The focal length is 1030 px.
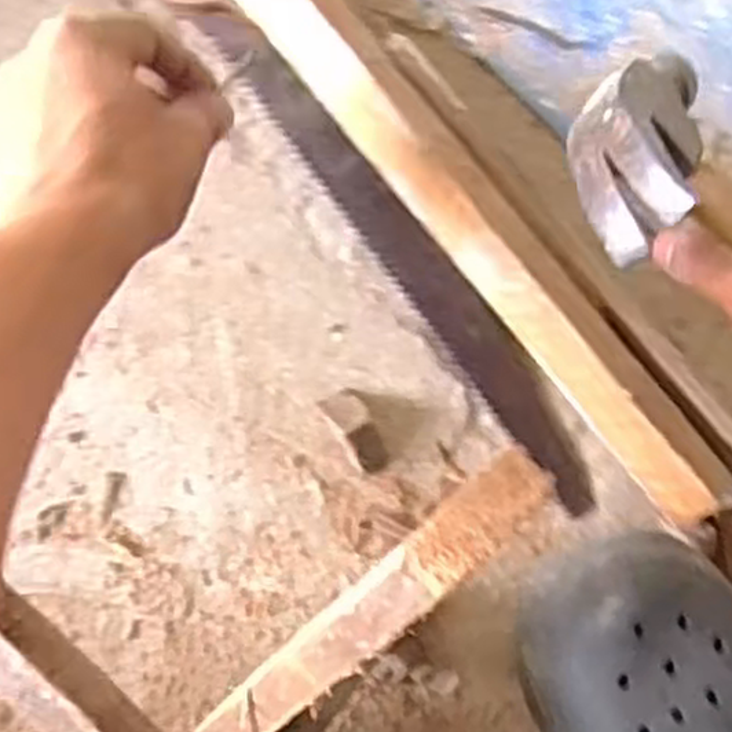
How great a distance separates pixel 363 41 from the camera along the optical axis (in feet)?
1.731

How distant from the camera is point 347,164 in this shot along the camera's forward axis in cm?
53.2

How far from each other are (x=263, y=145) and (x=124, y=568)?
229 millimetres

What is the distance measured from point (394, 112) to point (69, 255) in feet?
0.819

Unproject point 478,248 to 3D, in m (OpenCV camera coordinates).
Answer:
(0.056, -0.058, 0.514)

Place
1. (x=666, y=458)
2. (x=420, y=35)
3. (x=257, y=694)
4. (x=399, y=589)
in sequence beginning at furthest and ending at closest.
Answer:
1. (x=420, y=35)
2. (x=666, y=458)
3. (x=257, y=694)
4. (x=399, y=589)

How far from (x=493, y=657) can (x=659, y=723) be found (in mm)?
99

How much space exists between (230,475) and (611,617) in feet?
0.662

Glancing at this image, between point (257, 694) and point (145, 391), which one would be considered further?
point (145, 391)

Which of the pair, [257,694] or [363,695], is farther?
[363,695]

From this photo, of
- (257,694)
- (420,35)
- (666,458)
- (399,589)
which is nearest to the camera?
(399,589)

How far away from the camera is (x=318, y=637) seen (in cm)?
36.3

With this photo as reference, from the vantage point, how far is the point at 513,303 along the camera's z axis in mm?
516

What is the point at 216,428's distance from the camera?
1.730ft

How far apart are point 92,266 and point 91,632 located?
9.87 inches

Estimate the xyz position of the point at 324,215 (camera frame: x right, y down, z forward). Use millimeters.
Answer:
(-21, -78, 552)

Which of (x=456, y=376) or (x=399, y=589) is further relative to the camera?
(x=456, y=376)

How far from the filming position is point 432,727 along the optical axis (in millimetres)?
507

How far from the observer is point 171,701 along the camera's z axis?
0.503 m

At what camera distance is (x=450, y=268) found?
0.533 metres

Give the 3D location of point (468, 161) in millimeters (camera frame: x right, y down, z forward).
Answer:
(52, -101, 523)

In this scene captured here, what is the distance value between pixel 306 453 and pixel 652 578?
183mm

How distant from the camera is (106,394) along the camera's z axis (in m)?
0.525
